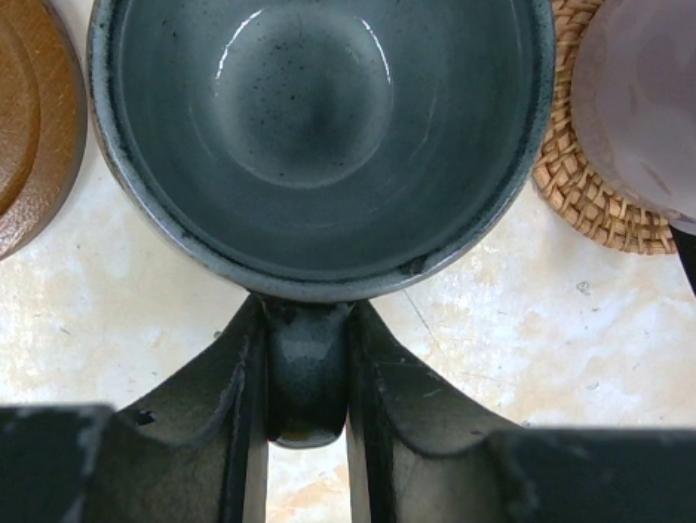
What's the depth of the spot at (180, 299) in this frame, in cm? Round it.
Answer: About 19 centimetres
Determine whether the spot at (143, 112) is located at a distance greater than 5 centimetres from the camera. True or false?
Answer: True
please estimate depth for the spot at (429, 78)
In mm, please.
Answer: About 123 millimetres
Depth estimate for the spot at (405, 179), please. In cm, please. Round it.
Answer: About 12 centimetres
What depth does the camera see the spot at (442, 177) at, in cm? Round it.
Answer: About 12 centimetres
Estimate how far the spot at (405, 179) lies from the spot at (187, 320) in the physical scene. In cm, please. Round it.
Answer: About 11 centimetres
